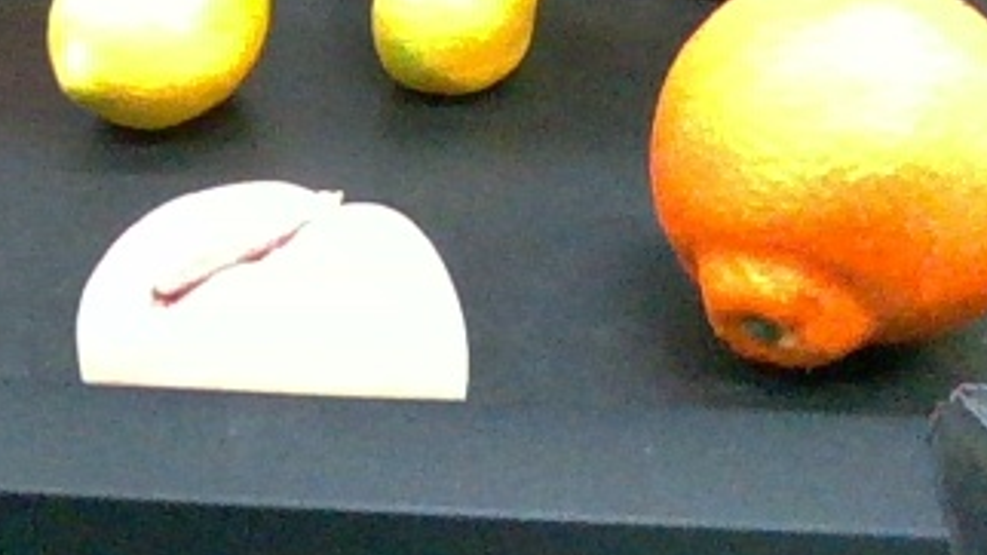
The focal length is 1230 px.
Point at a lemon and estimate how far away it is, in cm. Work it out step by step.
Position in the image: (157, 19)
Edge pixels: (47, 48), (270, 4)
Span in the image = sqrt((270 - 47)^2 + (48 - 4)^2) = 227 px
Physical span ≈ 7.6 cm
Distance = focal length * physical span / span in the image = 1230 * 7.6 / 227 = 41.2 cm
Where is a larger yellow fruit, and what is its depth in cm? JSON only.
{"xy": [853, 139], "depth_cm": 25.8}
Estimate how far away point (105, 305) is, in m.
0.292
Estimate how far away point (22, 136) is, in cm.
41.2
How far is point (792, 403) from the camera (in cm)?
27.9
